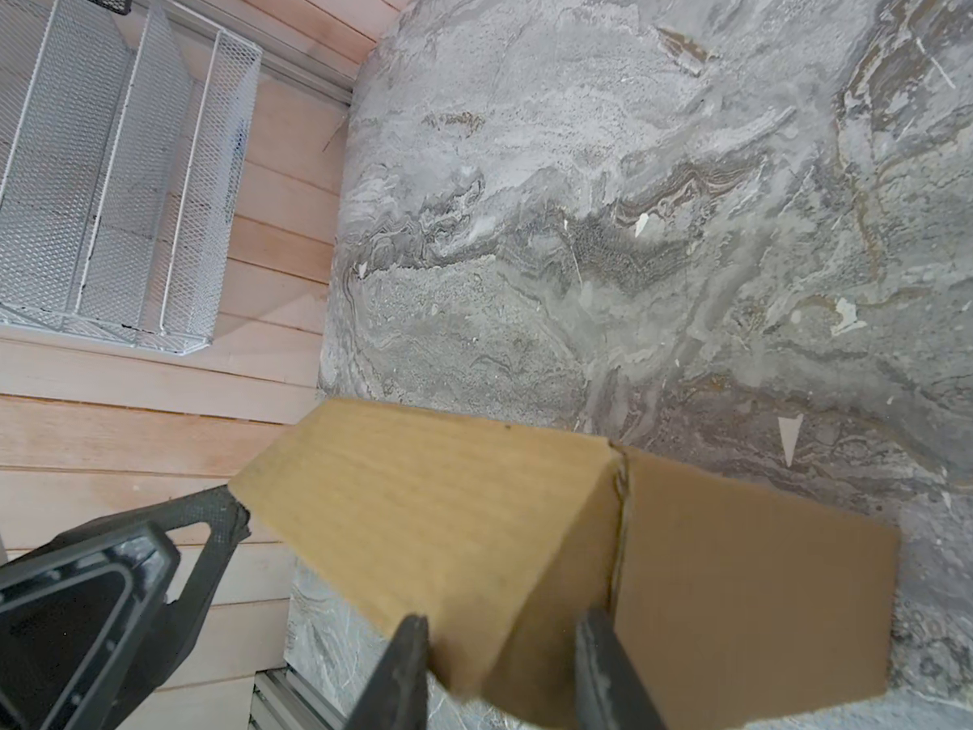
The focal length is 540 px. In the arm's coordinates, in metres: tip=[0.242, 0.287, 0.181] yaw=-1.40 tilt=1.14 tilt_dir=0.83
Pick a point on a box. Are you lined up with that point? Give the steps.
Box: at (434, 513)
Spot straight below the gripper: (494, 641)
Offset right in the image ≈ -0.026 m
Offset up in the image ≈ 0.021 m
Image right, in the arm's axes = (cos(yaw), sin(yaw)) = (cos(-1.40), sin(-1.40)) = (0.170, -0.985)
Image up, in the arm's axes = (-sin(yaw), cos(yaw)) = (0.985, 0.170)
Move = offset right * image right + offset up * image up = -0.026 * (0.170, -0.985) + 0.021 * (0.985, 0.170) = (0.016, 0.029) m
New position = tip + move = (0.242, 0.287) + (0.016, 0.029) = (0.258, 0.316) m
Length of the move = sqrt(0.016^2 + 0.029^2) = 0.033 m
Lined up (within 0.02 m)? 0.033 >= 0.02, so no
